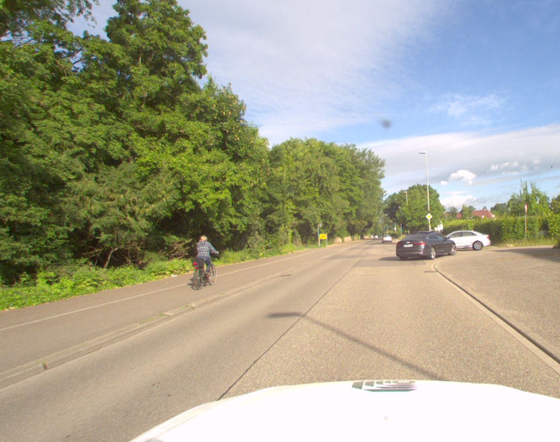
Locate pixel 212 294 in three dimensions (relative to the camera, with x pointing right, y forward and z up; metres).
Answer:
(-1.81, 12.24, -2.16)

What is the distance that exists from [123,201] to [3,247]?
5.21m

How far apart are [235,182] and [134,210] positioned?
6147mm

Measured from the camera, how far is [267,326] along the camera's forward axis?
23.2 feet

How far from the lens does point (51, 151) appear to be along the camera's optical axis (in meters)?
15.6

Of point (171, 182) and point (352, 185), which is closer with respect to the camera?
point (171, 182)

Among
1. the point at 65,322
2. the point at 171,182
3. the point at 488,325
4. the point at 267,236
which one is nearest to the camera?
the point at 488,325

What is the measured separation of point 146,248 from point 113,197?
4006 millimetres

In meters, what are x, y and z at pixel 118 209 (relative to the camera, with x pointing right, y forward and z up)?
(-6.02, 17.47, 0.39)

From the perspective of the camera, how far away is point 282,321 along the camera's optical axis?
24.0ft

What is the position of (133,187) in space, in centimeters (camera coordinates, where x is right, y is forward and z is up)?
(-581, 1855, 139)

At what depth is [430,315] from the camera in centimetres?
657

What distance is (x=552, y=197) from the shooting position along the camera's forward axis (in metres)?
35.6

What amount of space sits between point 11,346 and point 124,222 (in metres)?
12.0

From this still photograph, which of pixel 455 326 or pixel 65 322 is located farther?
pixel 65 322

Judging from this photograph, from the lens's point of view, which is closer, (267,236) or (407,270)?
(407,270)

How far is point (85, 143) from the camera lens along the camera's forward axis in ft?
55.5

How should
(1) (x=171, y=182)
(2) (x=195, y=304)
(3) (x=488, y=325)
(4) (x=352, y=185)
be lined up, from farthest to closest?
(4) (x=352, y=185) → (1) (x=171, y=182) → (2) (x=195, y=304) → (3) (x=488, y=325)

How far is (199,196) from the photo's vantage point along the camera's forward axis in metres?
18.9

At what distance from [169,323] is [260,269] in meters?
11.4

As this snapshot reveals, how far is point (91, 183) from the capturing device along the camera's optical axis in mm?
15804

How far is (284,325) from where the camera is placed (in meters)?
6.96

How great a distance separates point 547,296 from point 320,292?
18.1 ft
